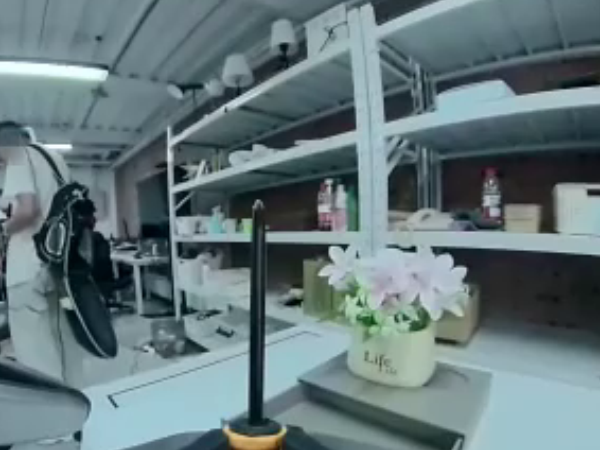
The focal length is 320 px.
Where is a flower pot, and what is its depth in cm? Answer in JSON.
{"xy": [401, 361], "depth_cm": 39.4}
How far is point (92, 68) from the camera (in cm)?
225.9
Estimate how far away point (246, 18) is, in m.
2.30
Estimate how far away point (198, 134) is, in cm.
237.2
